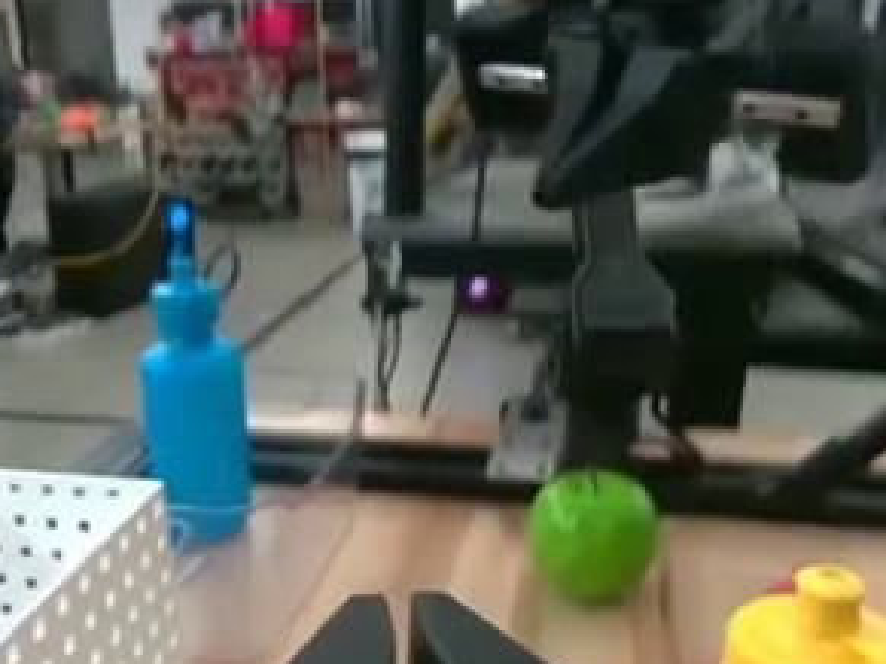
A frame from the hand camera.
> If one sentence says the green apple is not left of centre and another says the green apple is not right of centre, which sentence is correct, the first or the second?
the first
> Suppose a robot drags the green apple a little to the left. Relative to the image, is that toward the centre or away from the centre?
toward the centre
